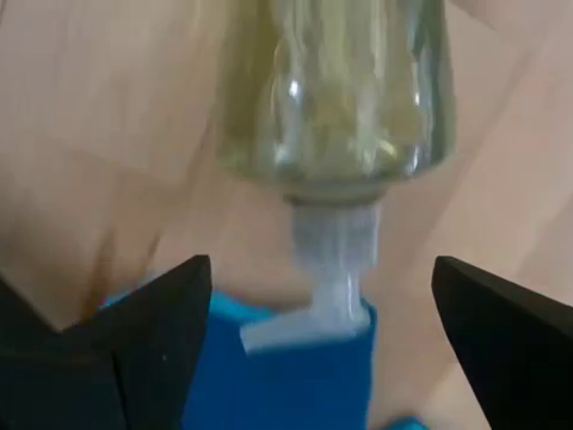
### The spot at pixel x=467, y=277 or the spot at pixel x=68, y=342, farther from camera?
The spot at pixel x=467, y=277, I'd say.

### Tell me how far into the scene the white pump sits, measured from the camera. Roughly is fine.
Estimated at 15 centimetres.

